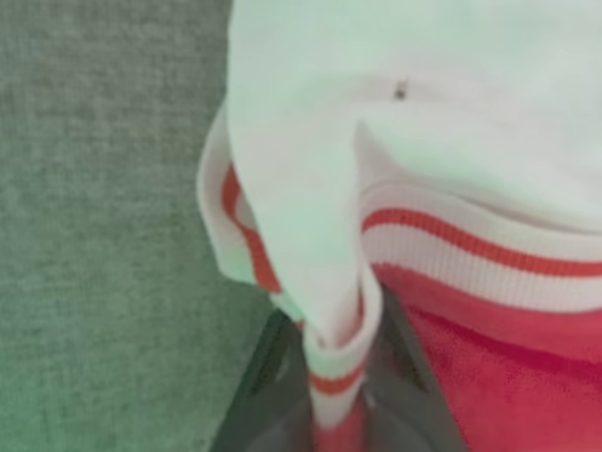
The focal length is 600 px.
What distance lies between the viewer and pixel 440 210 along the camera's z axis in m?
0.091

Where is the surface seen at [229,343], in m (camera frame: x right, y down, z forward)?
(-0.011, 0.018, 0.095)

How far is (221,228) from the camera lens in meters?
0.086

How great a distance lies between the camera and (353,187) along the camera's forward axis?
0.083 metres

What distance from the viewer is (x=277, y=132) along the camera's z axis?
0.264 feet

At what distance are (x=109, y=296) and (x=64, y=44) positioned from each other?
3.6 centimetres

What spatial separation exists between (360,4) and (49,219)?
0.052 m

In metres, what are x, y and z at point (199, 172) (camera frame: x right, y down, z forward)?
(-0.015, -0.008, 0.086)

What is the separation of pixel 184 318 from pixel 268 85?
38mm

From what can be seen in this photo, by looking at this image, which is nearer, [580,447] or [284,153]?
[284,153]

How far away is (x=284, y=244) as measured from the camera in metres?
0.082

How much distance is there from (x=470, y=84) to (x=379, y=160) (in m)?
0.018

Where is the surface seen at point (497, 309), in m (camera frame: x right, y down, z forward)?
(0.033, 0.014, 0.098)

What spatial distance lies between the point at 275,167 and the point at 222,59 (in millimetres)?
17

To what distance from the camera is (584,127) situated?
0.091m

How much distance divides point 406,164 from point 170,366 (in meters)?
0.048

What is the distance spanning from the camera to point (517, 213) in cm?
9.2

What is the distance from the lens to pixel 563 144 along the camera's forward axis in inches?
3.57

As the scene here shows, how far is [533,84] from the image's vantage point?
8.7cm
